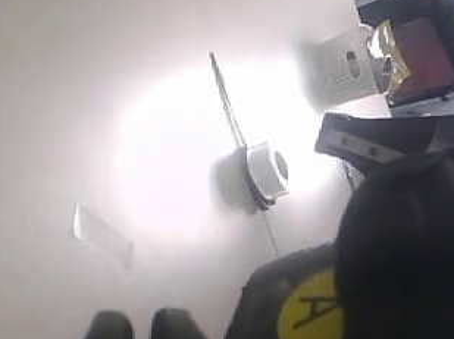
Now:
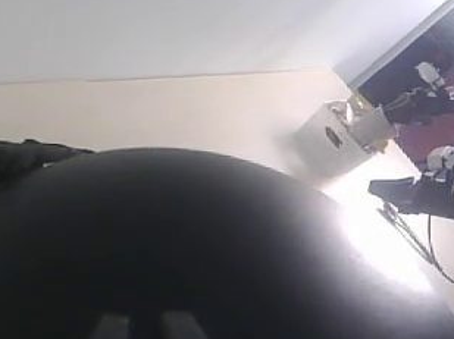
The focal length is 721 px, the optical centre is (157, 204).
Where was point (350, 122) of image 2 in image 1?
[374, 56]
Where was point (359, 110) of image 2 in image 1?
[383, 43]
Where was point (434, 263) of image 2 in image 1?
hidden
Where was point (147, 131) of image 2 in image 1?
[208, 4]
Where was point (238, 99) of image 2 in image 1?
out of view
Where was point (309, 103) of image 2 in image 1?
[330, 16]
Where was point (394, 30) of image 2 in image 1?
out of view
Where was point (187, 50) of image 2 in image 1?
out of view
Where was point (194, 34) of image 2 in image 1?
out of view
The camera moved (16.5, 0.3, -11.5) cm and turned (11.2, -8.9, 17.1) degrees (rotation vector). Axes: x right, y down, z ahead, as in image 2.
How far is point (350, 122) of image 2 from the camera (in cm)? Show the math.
Match in image 1: (374, 56)
Lens distortion: small
With the camera's turn undone = (374, 56) rotated by (-11.2, 8.9, -17.1) degrees = (458, 118)
Disparity in x = 458 − 350 = 108 px
Pixels from centre = 458 − 157 = 301 px
Depth = (focal length × move right − pixels from centre × move ahead) / disparity = (721 × 16.5 − 301 × (-11.5)) / 108 = (11896.5 − (-3461.5)) / 108 = 15358 / 108 = 142.2 cm
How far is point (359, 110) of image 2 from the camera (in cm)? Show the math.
Match in image 1: (383, 43)
Lens distortion: small
With the camera's turn undone = (383, 43) rotated by (-11.2, 8.9, -17.1) degrees = (462, 103)
Disparity in x = 462 − 359 = 103 px
Pixels from centre = 462 − 157 = 305 px
Depth = (focal length × move right − pixels from centre × move ahead) / disparity = (721 × 16.5 − 305 × (-11.5)) / 103 = (11896.5 − (-3507.5)) / 103 = 15404 / 103 = 149.6 cm
